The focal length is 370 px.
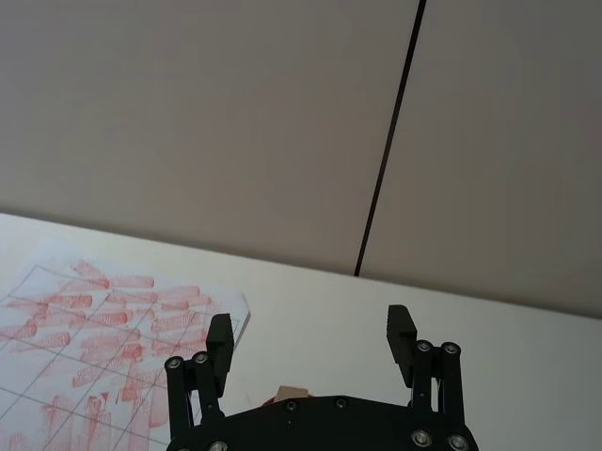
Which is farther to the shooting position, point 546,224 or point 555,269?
point 555,269

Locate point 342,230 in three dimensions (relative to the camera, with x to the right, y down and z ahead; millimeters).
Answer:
(39, 5, 337)

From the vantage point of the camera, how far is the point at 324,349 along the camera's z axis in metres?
0.29

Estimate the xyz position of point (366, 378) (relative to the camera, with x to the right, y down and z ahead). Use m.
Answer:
(0.051, 0.116, 0.281)

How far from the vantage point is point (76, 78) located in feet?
0.97

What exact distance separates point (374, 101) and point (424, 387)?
0.20 metres

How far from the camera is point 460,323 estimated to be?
1.063 ft

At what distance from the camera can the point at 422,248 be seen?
334 mm

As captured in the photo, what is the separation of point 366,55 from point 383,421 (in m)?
0.22

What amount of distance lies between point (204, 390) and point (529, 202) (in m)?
0.28

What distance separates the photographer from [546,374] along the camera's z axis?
0.975 ft

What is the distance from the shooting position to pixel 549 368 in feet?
0.99

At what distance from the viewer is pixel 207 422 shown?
4.26 inches

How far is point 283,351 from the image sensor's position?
0.950ft

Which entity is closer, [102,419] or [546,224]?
[102,419]

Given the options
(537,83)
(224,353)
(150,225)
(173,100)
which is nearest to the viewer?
(224,353)

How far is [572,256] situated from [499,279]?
5.9cm

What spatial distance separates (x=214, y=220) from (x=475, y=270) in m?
0.25

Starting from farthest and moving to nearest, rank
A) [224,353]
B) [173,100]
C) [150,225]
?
[150,225] > [173,100] > [224,353]

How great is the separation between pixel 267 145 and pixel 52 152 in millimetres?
208

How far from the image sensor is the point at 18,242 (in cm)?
34.5

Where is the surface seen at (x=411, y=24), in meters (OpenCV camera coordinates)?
(0.071, -0.127, 0.233)

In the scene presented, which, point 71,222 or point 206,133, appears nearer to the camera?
point 206,133
